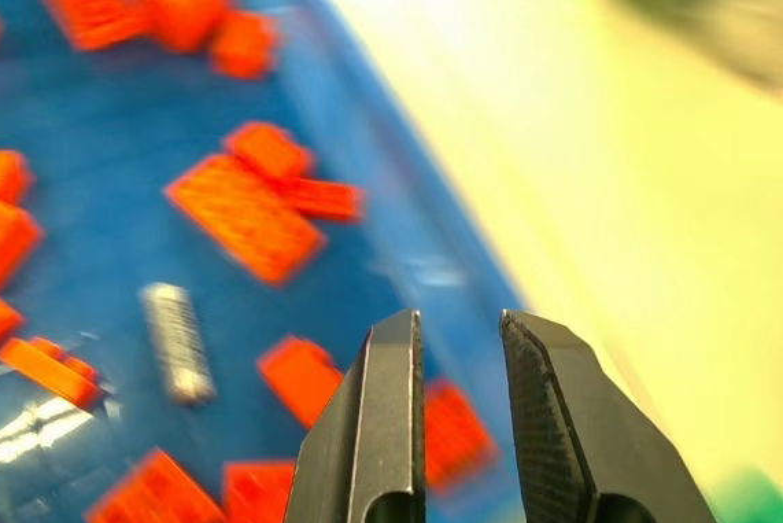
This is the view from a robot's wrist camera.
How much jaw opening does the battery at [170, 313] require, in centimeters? 1.7
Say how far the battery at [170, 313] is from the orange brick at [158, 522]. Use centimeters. 7.8
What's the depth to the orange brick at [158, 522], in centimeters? 17.2
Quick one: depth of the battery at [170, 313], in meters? 0.213
